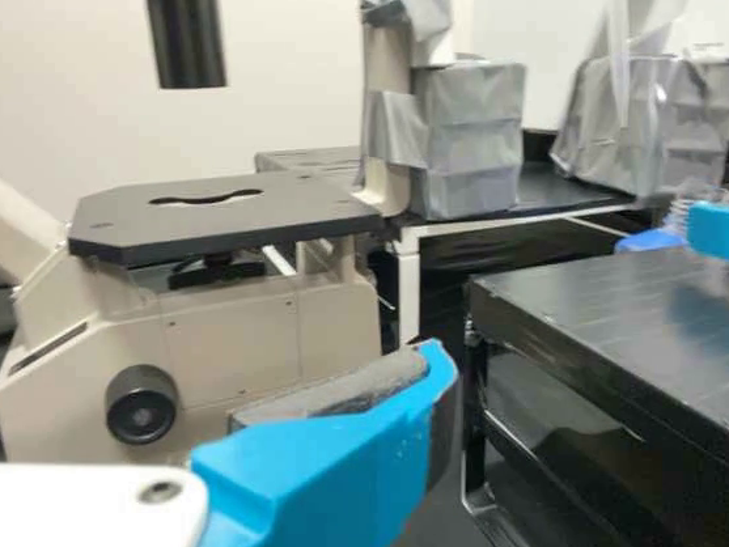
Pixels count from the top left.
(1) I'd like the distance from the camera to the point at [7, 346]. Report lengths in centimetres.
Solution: 59.1 cm
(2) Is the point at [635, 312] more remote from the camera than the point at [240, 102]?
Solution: No
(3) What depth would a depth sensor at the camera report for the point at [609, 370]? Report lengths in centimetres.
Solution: 22.7 cm
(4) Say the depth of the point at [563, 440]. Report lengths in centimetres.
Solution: 41.1 cm
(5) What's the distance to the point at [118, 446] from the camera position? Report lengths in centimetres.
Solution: 37.6 cm
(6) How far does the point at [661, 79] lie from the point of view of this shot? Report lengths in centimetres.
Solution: 45.4 cm
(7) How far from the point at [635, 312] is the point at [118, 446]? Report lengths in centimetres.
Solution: 32.2 cm
